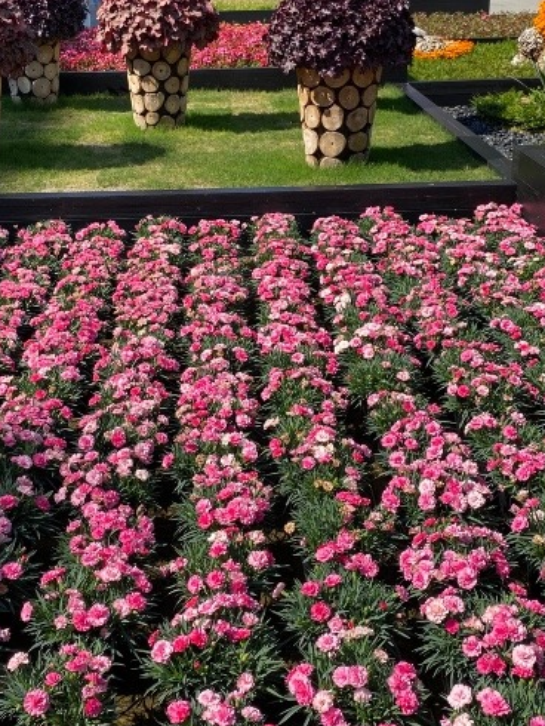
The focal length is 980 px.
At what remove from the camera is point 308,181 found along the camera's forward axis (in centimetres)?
693

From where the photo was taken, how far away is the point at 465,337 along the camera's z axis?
460cm

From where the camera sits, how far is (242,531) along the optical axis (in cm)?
335

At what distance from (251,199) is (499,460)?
10.3 feet

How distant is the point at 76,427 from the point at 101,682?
1519mm

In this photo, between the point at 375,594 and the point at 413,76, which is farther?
the point at 413,76

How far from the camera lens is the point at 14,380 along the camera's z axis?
4.35 metres

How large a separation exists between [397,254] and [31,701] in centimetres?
364

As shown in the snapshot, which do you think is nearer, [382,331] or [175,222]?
[382,331]

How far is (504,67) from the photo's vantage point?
11954 mm

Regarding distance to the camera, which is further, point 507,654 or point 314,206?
point 314,206

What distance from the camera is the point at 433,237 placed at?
20.0 ft

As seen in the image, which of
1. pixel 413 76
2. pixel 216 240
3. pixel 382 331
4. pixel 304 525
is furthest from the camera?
pixel 413 76

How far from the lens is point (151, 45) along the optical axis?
27.5 feet

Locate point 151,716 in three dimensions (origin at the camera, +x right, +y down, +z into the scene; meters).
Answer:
(-0.34, 0.99, 2.86)

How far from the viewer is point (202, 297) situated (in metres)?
5.03

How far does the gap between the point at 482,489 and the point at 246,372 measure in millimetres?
1289

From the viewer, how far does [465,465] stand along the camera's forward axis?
11.5ft

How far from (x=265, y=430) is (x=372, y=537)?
938 millimetres

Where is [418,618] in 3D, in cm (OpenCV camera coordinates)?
(44, 78, 314)

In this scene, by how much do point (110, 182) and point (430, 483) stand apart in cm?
449

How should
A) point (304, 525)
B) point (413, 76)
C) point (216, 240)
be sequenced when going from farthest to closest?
point (413, 76), point (216, 240), point (304, 525)

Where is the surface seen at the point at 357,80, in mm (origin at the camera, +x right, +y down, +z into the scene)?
(616, -2034, 6944)
